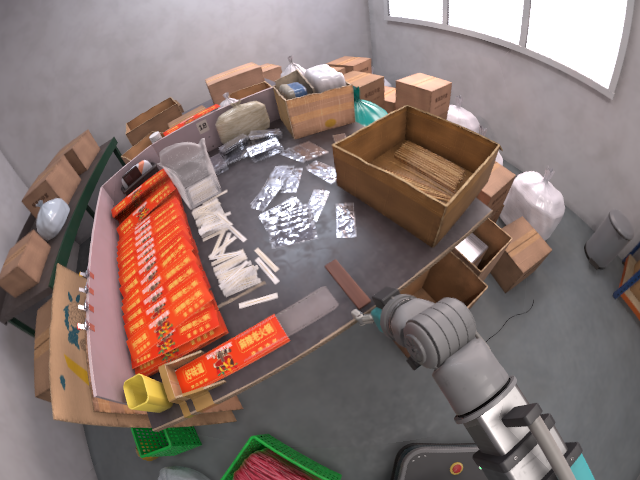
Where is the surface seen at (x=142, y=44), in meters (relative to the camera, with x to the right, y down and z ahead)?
(-1.372, -1.511, 1.314)

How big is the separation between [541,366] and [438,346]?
1.30 m

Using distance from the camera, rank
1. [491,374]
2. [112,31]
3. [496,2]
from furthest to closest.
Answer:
1. [112,31]
2. [496,2]
3. [491,374]

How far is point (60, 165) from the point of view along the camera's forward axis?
38.31 inches

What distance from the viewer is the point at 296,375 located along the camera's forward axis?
1.11 m

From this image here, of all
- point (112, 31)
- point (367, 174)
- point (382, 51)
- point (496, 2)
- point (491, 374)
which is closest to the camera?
point (491, 374)

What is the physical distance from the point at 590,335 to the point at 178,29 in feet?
11.53

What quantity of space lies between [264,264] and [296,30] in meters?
2.39

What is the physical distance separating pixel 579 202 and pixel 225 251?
236.0 centimetres

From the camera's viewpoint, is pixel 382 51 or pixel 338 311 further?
pixel 382 51

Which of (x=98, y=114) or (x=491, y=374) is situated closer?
(x=491, y=374)

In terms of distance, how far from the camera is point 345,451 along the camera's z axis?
34.04 inches

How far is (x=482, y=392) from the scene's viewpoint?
0.20m

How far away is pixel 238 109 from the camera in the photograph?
0.88 meters

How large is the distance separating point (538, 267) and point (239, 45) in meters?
2.79

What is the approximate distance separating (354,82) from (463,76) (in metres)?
1.11

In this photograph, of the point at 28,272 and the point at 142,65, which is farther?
the point at 142,65

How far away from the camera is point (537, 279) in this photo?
3.860 feet

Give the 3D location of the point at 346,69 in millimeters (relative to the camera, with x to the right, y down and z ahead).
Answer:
(210, -1353, 1790)

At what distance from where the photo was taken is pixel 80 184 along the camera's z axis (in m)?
1.14

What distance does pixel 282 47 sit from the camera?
197.4 centimetres

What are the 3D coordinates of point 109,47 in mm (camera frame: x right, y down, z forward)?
(-1598, -1461, 1160)

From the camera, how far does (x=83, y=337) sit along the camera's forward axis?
582 mm
